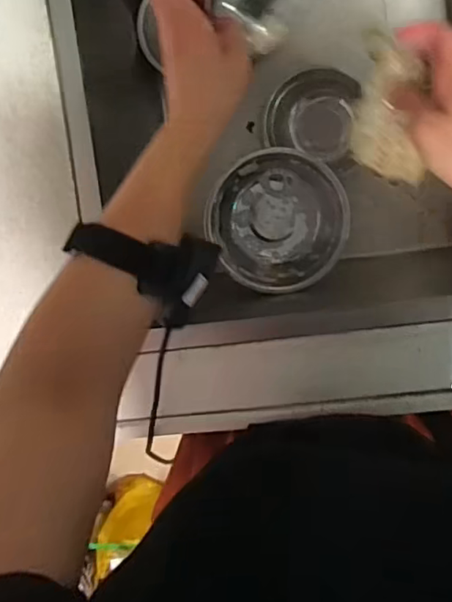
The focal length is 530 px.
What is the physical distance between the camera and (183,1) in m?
0.32

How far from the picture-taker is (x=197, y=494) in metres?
0.39

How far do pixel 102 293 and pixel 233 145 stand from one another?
381 millimetres

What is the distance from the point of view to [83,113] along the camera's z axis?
1.559 feet

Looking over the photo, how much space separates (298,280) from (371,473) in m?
0.21

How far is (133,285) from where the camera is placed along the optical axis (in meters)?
0.35

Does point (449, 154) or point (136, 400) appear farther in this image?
point (136, 400)

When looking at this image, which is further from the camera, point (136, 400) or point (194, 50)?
point (136, 400)

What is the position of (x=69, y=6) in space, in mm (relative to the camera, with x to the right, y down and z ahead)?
(-141, -266, 454)

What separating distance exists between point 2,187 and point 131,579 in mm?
341

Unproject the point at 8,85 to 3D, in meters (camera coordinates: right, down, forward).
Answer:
(-0.197, -0.199, 0.478)

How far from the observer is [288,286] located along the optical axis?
56.0 centimetres

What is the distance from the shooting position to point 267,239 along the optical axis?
0.59 metres

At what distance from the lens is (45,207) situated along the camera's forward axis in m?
0.50

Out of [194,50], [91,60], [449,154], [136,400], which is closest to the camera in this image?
[449,154]

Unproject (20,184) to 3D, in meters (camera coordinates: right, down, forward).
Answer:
(-0.188, -0.111, 0.502)

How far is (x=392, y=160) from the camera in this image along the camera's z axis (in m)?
0.34

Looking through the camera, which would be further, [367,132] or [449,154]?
[367,132]

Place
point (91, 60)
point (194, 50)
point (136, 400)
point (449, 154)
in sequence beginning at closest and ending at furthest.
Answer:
point (449, 154)
point (194, 50)
point (91, 60)
point (136, 400)

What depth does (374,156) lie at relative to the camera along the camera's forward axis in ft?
1.13

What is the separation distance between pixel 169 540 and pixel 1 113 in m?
0.38

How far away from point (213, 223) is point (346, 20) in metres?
0.31

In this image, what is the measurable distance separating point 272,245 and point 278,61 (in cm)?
23.4
